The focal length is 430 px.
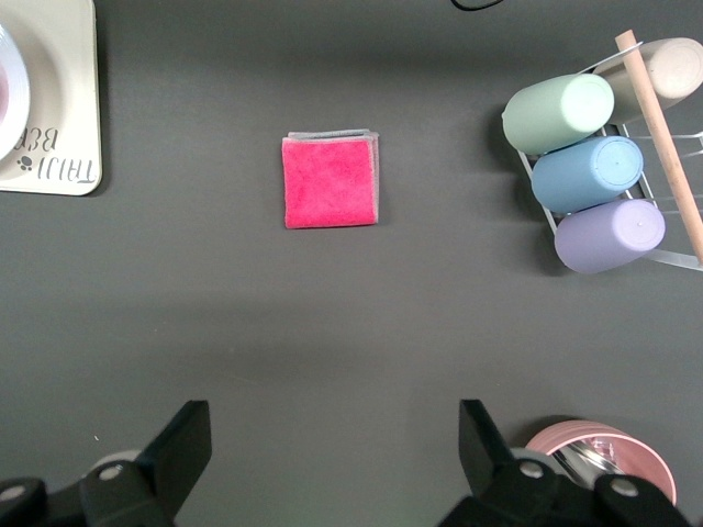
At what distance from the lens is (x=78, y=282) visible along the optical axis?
59.5 cm

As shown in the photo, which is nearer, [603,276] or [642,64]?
[642,64]

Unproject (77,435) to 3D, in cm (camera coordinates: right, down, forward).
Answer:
(-41.8, 25.7, 63.4)

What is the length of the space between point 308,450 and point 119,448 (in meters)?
0.287

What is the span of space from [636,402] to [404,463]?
13.53 inches

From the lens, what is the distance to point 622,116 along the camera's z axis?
1.488 feet

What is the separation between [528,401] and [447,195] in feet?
1.038

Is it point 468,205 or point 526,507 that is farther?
point 468,205

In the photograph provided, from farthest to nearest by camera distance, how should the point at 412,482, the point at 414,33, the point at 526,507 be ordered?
1. the point at 412,482
2. the point at 414,33
3. the point at 526,507

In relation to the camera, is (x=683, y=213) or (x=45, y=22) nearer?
(x=683, y=213)

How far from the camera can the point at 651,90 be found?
1.216ft

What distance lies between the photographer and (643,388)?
598mm

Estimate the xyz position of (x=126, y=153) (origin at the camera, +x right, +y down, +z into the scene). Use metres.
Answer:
(-0.303, -0.149, 0.562)

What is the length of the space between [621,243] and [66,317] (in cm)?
70.7

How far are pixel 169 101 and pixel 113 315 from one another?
1.009 ft

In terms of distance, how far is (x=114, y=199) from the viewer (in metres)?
0.573

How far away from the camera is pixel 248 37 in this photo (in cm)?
53.4

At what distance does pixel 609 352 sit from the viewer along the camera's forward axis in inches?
23.26

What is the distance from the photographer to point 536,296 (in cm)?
58.0

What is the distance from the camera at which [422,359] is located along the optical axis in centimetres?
59.9

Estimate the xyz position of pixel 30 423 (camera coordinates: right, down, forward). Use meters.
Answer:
(-0.488, 0.238, 0.633)

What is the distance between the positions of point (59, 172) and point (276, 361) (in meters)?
0.389

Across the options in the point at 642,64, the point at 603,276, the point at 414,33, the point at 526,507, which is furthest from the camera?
the point at 603,276
